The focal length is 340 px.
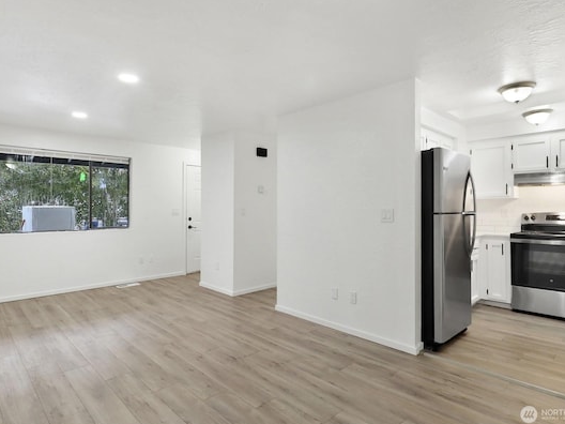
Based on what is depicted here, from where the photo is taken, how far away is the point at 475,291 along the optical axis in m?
4.55

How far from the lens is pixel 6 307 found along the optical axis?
4224 millimetres

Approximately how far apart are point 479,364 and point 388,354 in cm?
70

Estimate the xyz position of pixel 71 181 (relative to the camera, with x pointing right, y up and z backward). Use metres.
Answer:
(-3.32, 0.48, -5.17)

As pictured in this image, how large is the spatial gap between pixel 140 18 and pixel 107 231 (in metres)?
4.28

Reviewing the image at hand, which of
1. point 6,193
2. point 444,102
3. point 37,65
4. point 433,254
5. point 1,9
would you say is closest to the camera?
point 1,9

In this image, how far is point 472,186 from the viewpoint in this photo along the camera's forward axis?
3.58m

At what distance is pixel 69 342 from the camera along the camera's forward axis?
3.20m

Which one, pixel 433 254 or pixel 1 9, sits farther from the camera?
pixel 433 254

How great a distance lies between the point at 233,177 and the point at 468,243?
305 centimetres

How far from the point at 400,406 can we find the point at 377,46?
243 centimetres

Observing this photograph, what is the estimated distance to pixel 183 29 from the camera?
2.13m

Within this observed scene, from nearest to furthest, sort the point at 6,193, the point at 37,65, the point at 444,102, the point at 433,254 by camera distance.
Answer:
the point at 37,65 → the point at 433,254 → the point at 444,102 → the point at 6,193

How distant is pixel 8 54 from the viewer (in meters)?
2.36

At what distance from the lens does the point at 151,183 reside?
5.96m

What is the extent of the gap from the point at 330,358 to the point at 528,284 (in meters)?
2.82

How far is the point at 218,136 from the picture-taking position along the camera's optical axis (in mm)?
5191

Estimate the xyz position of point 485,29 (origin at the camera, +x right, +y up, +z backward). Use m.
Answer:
(1.27, 1.15, -2.22)

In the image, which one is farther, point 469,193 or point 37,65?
point 469,193

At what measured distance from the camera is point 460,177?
3.38 meters

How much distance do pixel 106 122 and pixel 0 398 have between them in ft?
10.9

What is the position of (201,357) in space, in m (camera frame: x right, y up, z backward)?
(-0.70, -1.25, -2.94)

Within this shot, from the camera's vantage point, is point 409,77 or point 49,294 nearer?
point 409,77
